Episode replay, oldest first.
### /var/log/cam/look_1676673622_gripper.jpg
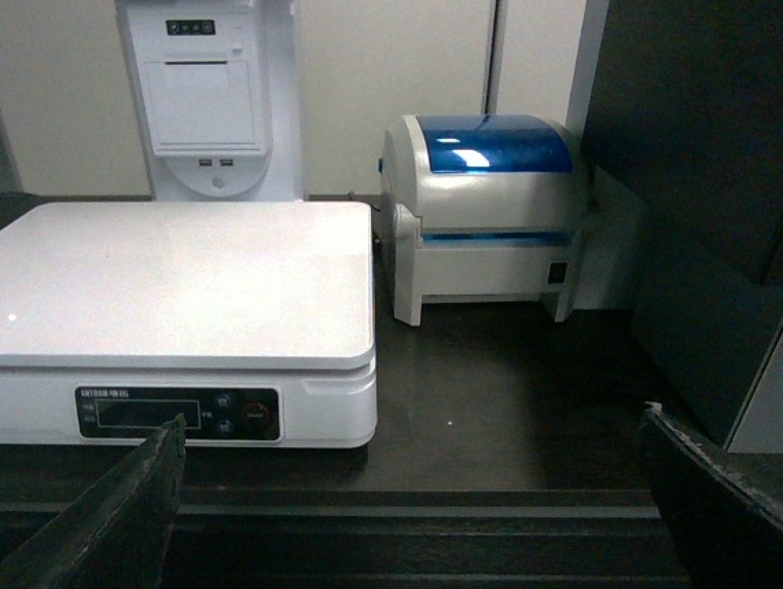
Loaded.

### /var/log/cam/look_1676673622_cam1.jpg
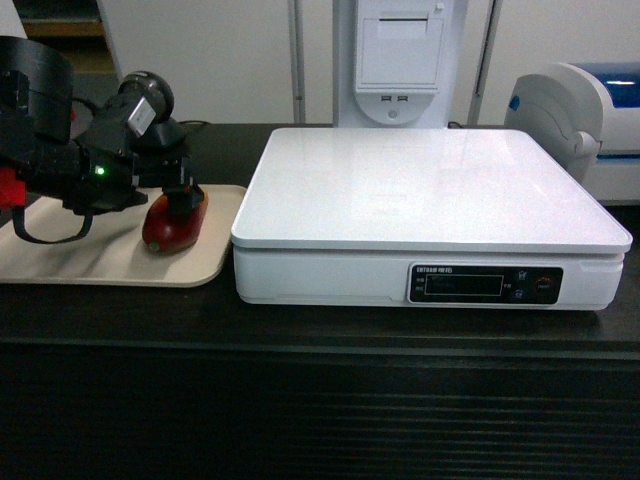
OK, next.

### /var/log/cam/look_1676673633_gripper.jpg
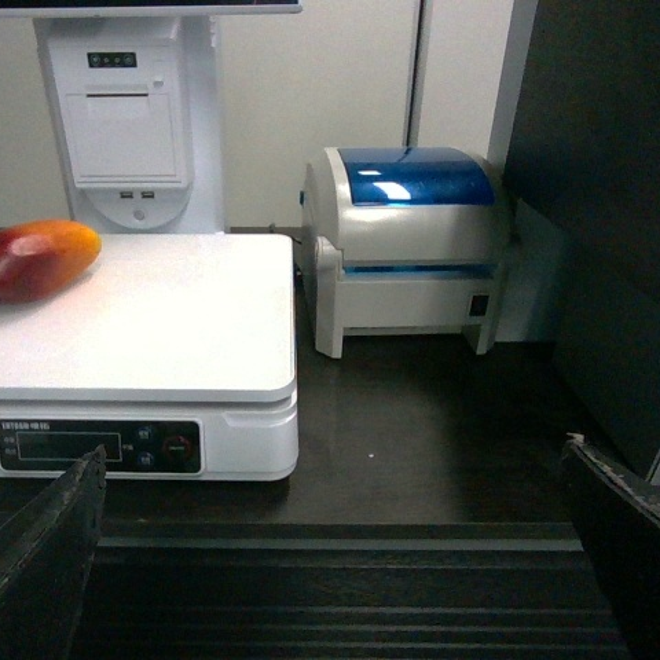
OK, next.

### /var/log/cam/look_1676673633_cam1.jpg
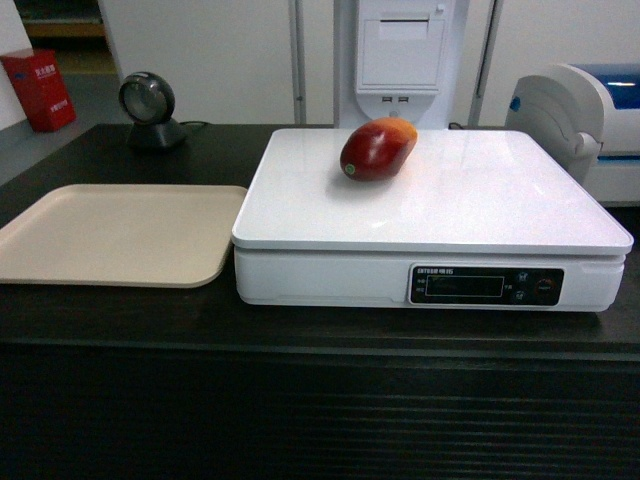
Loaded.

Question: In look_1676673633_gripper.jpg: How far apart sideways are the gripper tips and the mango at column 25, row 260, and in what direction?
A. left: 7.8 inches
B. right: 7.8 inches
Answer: A

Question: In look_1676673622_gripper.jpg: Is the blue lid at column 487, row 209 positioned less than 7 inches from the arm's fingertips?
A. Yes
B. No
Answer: B

